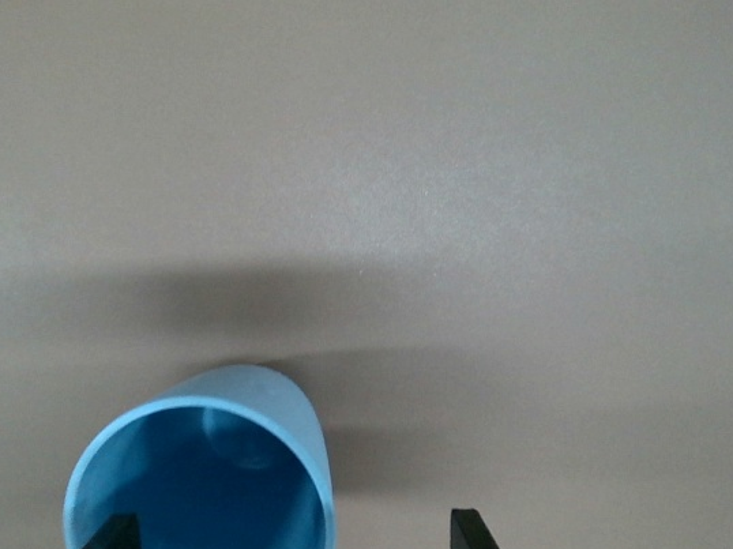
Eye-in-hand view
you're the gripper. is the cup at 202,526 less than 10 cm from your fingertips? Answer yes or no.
Yes
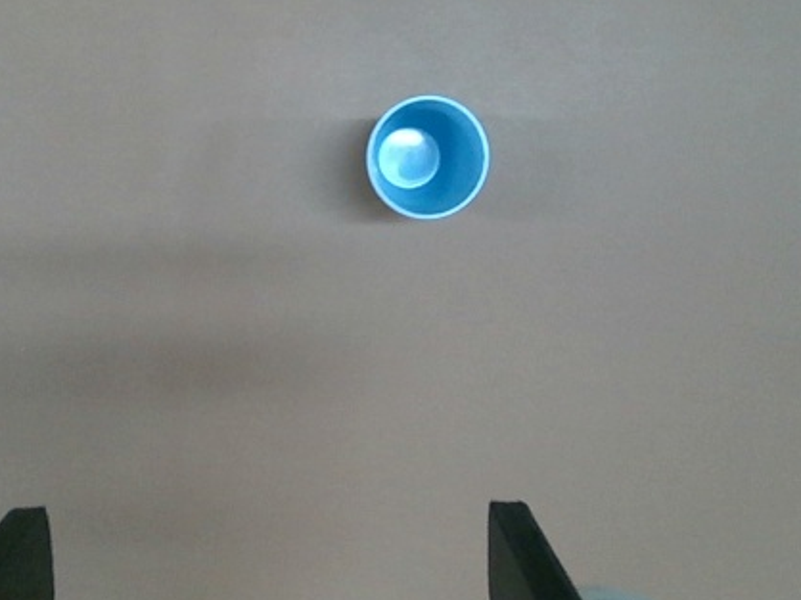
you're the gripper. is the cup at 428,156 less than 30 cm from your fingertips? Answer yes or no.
No
